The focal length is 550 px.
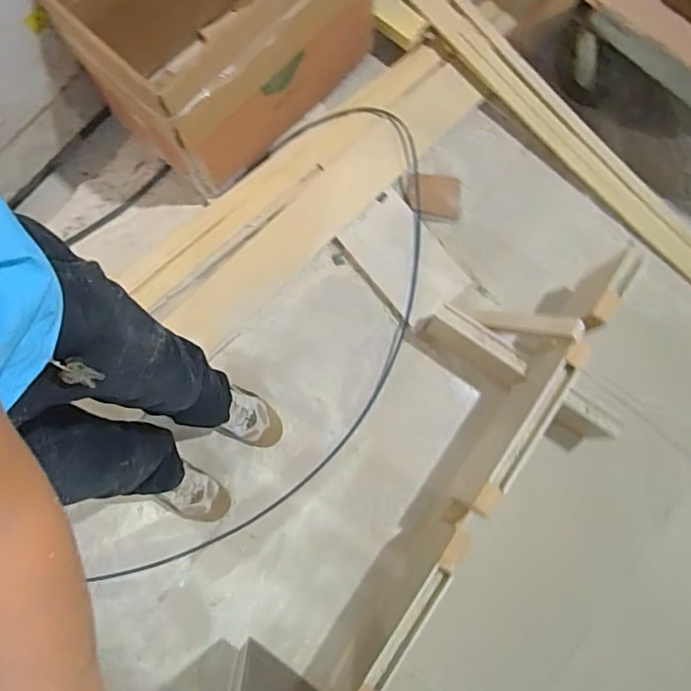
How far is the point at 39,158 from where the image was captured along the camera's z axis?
128.6 centimetres

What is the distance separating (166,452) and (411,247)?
2.392 feet

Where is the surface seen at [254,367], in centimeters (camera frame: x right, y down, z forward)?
(-21.8, 5.3, 132.2)

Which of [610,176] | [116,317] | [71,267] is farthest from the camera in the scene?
[610,176]

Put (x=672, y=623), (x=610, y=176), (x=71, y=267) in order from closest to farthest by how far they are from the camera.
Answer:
1. (x=71, y=267)
2. (x=672, y=623)
3. (x=610, y=176)

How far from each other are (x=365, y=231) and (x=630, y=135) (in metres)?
0.78

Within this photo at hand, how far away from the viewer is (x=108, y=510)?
1259 mm

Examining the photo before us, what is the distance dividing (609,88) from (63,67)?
49.40 inches

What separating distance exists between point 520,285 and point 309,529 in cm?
77.4

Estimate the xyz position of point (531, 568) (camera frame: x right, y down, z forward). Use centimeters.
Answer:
(45.2, 54.3, 133.8)

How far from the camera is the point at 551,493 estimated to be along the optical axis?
138.7 centimetres

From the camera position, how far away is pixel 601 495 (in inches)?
53.08

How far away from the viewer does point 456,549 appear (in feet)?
3.38

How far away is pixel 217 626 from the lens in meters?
1.22

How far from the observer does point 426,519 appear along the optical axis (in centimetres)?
126.2

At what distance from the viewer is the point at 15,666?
0.30 m

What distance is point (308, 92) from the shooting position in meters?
1.32

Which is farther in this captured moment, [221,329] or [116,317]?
[221,329]

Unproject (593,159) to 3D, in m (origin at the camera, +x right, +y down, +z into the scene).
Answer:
(0.623, -0.467, 1.382)

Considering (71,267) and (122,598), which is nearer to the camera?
(71,267)

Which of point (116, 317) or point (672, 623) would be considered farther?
point (672, 623)

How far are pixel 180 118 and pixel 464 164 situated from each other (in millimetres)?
735

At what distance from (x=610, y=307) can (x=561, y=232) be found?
354 mm
